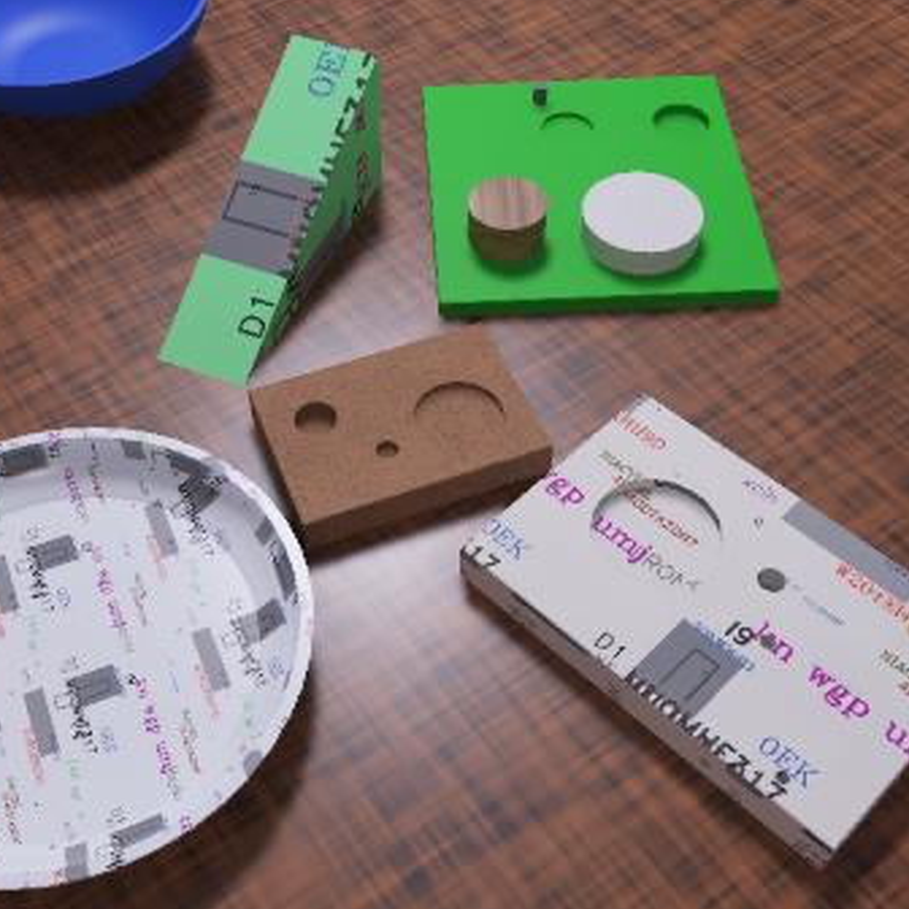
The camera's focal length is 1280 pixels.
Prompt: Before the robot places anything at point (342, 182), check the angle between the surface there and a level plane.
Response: 89 degrees

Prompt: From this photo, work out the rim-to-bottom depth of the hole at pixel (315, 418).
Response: 0.7 cm

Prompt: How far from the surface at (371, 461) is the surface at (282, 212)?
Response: 12.7 cm

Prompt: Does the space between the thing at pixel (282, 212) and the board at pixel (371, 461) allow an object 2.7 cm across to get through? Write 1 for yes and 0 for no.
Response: 0

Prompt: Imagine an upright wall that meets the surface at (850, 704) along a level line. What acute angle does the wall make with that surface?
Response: 90 degrees

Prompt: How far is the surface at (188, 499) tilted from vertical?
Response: 53 degrees

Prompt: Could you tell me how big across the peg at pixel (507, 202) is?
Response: 3.4 cm

